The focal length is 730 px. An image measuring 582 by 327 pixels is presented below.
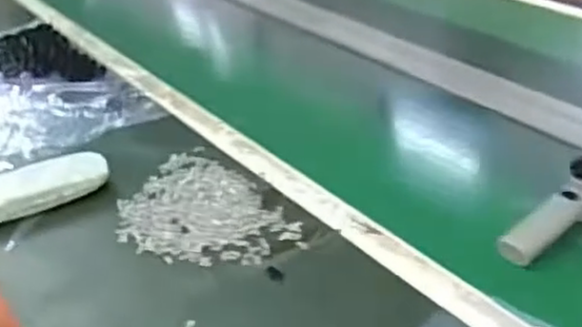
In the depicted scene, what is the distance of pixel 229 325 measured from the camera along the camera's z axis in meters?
0.641

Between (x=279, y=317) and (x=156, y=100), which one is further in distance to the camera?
(x=156, y=100)

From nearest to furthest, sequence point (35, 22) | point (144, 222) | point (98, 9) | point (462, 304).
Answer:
point (462, 304) < point (144, 222) < point (35, 22) < point (98, 9)

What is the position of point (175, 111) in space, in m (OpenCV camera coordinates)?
(-0.154, -0.069, 0.975)

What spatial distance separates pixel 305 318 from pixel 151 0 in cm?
120.3

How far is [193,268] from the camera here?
0.705m

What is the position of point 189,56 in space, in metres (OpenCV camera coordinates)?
(-0.242, -0.254, 1.736)

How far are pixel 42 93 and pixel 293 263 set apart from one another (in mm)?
521

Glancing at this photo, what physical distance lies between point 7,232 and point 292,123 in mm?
1000

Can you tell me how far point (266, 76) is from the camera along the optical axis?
5.632ft

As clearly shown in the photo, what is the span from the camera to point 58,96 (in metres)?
1.021

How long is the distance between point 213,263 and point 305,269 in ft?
0.293

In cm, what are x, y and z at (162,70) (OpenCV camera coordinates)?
(-30.9, -22.3, 175.4)

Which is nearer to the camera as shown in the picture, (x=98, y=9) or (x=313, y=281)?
(x=313, y=281)

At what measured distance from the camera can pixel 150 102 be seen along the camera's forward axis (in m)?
0.994

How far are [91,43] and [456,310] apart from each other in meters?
0.820

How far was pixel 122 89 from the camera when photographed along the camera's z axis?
102.7 cm

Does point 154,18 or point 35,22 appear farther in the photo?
point 154,18

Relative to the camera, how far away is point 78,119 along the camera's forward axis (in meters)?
0.967

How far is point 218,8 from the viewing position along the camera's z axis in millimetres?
1684

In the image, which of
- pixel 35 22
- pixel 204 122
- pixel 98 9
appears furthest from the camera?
pixel 98 9

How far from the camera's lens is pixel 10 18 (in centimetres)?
130.2

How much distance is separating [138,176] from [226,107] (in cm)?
93.2
